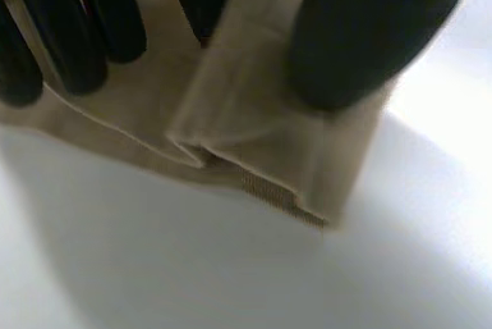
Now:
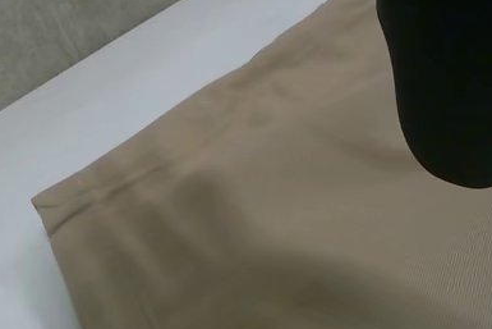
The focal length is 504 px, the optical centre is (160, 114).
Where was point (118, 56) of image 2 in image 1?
out of view
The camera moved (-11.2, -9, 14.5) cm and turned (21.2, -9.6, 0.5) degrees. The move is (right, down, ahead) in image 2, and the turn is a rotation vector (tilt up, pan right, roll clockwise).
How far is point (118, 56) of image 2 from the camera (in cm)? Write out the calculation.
Same point in image 1: out of view, so can't triangulate
Depth by eye ≈ 61.5 cm
